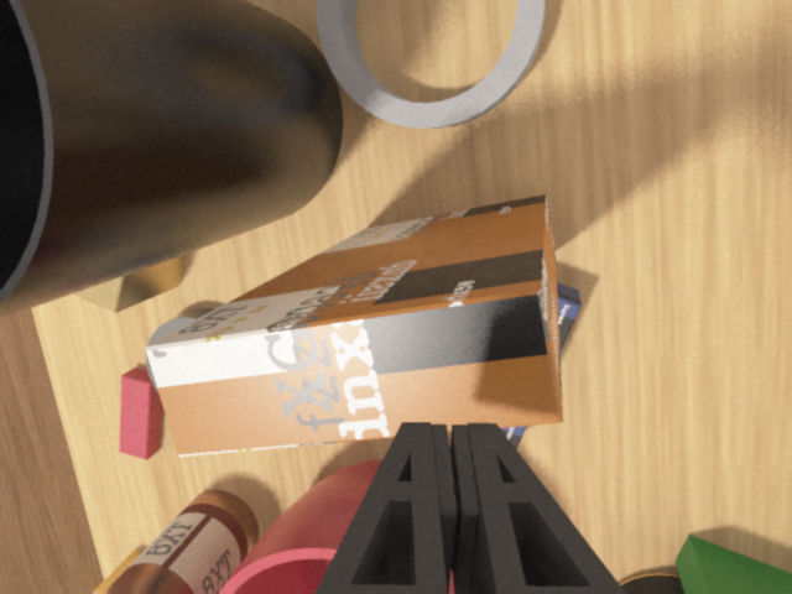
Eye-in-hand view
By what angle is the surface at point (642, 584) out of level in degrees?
90
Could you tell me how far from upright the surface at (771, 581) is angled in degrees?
0
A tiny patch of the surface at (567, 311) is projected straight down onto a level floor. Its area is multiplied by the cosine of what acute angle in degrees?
0
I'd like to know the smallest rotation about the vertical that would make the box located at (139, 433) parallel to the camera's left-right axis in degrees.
81
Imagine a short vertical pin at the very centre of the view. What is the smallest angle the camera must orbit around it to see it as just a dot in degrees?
20
